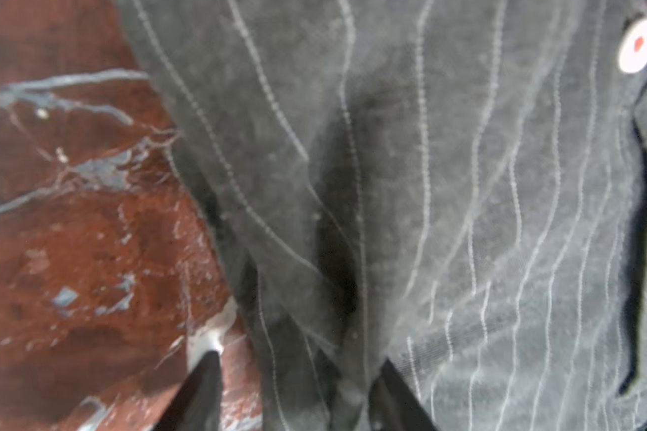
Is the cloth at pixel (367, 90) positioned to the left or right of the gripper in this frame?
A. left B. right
B.
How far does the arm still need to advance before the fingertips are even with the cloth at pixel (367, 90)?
7mm.
